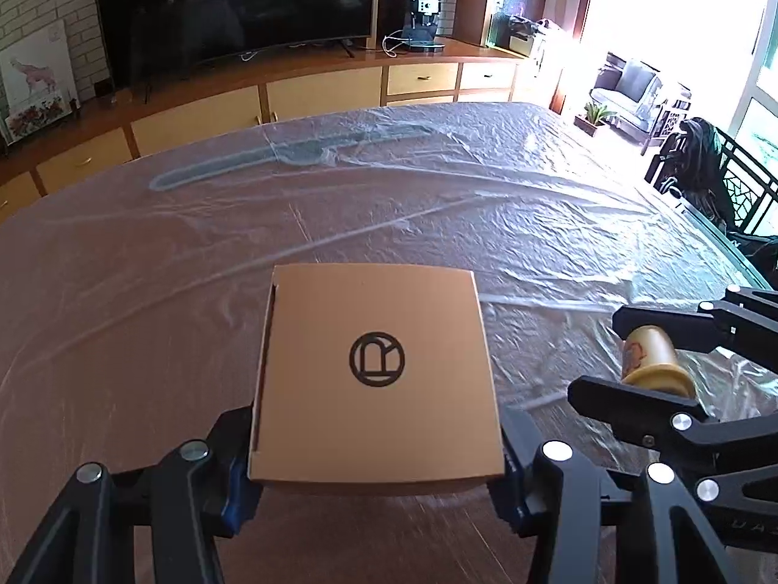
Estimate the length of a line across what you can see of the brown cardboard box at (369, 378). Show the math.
Actual size ≈ 5.2 cm
Edges: (258, 375), (492, 382)
Apparent size = √((492 − 258)² + (382 − 375)²) = 234 px
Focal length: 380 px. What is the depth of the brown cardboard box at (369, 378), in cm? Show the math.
Distance from the camera = focal length × actual size ÷ apparent size = 380 × 5.2 ÷ 234 = 8.4 cm
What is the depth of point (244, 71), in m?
1.34
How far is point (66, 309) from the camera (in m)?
0.18
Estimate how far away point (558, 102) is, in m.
2.17
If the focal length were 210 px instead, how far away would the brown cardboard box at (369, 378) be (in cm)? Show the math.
Distance from the camera = focal length × actual size ÷ apparent size = 210 × 5.2 ÷ 234 = 4.7 cm
